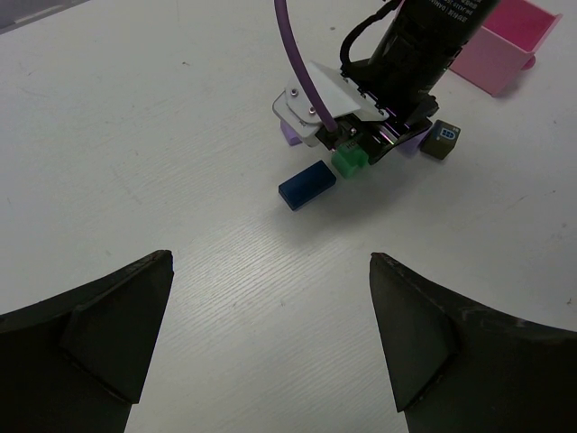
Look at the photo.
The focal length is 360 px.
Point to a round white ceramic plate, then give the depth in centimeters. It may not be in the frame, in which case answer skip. skip
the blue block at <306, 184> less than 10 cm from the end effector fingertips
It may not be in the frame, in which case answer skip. No.
